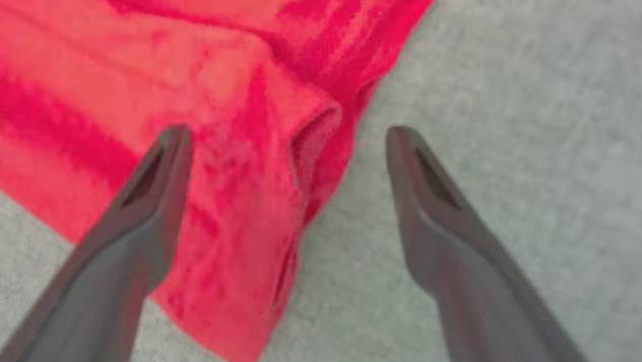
Depth to the surface at (488, 346), please. Use cm. A rough figure will do. Answer in JSON.
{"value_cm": 7}
Give me the range from the camera to the surface at (10, 299). Use cm. A rough figure will do. Answer in JSON.
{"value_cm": 15}
What's the depth of the surface at (6, 107) in this frame, in cm? A rough figure will do. Answer in JSON.
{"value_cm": 13}
closer one? the surface at (478, 238) / the surface at (373, 134)
Answer in JSON.
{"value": "surface at (478, 238)"}
How far is the surface at (624, 153) from me, looking through this camera, in cm? A rough figure will do. Answer in JSON.
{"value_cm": 13}
